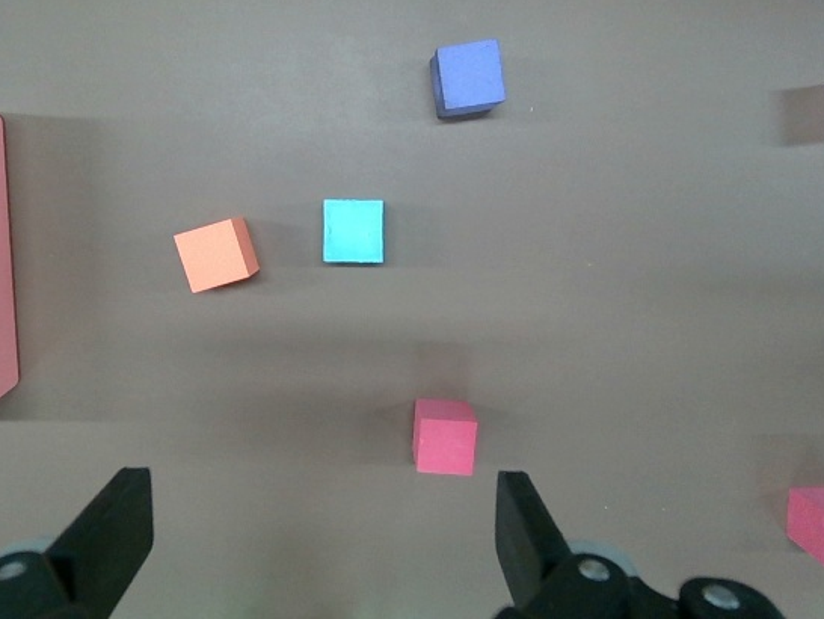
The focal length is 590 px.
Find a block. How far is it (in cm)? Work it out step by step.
Position in the image: (216, 252)
Opposite edges: (183, 264), (251, 244)
Apparent span = sqrt((251 - 183)^2 + (264 - 244)^2) = 71 px
Physical span: about 7.0 cm
Distance = focal length * physical span / apparent span = 590 * 7.0 / 71 = 58.2 cm
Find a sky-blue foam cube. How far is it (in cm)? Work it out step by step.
Position in the image: (353, 219)
Opposite edges: (353, 200), (353, 261)
Apparent span = 261 - 200 = 61 px
Physical span: about 6.0 cm
Distance = focal length * physical span / apparent span = 590 * 6.0 / 61 = 58.0 cm
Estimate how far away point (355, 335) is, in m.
0.647
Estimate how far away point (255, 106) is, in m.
0.614
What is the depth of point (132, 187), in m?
0.624
